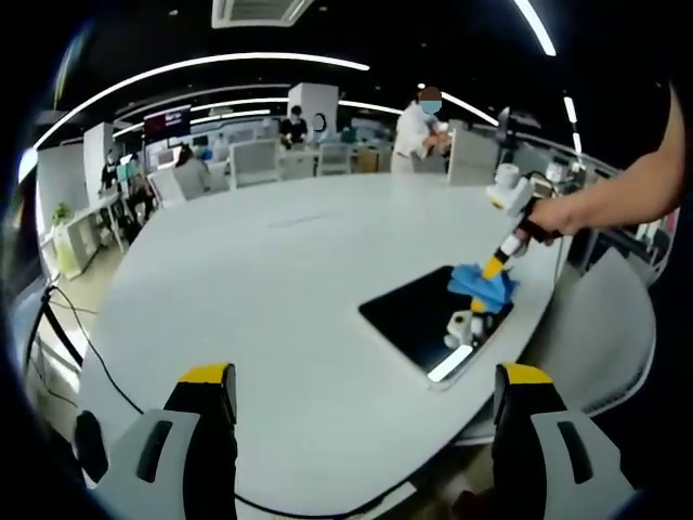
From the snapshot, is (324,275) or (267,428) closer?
(267,428)

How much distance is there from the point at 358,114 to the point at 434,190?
4152 mm

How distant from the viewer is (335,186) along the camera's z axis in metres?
1.02

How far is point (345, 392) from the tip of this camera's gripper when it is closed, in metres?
0.12

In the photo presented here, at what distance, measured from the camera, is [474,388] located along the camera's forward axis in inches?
8.27

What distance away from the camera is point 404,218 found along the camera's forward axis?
2.205 feet

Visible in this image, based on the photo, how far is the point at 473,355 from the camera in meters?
0.25

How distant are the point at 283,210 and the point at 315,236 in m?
0.24

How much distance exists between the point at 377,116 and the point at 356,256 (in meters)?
5.03

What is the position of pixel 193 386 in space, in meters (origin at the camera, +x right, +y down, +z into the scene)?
(-0.071, 0.052, 0.069)

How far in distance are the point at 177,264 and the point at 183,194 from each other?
1.67 meters

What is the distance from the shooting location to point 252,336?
0.27 metres

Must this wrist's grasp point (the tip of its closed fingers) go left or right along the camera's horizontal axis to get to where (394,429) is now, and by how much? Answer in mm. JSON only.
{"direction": "right", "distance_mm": 37}

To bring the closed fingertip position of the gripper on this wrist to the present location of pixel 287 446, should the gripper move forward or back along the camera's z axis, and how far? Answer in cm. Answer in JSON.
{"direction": "forward", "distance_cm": 2.8}

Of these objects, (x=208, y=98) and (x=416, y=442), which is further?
(x=208, y=98)

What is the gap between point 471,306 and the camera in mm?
327

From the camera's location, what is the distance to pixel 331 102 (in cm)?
353.7

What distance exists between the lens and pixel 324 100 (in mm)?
3466

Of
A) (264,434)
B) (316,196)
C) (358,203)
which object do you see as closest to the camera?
(264,434)

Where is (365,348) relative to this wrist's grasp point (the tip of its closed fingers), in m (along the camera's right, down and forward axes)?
(0.011, 0.051, 0.141)

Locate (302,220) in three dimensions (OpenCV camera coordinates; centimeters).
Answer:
(-15.5, -12.1, 61.9)

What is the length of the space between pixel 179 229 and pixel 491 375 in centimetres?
85.0

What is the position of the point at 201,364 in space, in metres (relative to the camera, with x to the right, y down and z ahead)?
(-0.191, 0.122, 0.213)

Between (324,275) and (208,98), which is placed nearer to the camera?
(324,275)

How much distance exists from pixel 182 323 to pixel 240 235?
12.31 inches

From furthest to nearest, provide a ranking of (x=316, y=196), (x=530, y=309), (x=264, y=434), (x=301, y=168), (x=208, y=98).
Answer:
(x=208, y=98) → (x=301, y=168) → (x=316, y=196) → (x=530, y=309) → (x=264, y=434)

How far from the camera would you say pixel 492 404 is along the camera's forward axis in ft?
0.62
